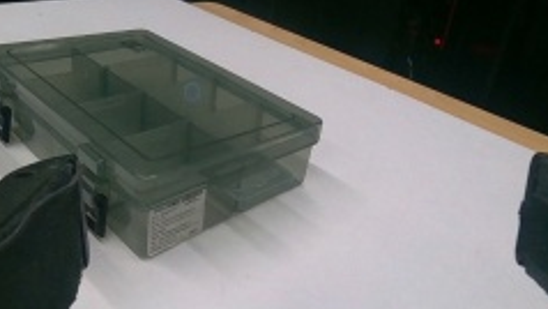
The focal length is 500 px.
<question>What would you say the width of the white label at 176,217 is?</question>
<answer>approx. 32 millimeters</answer>
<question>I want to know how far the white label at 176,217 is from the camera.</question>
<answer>approx. 250 millimeters</answer>
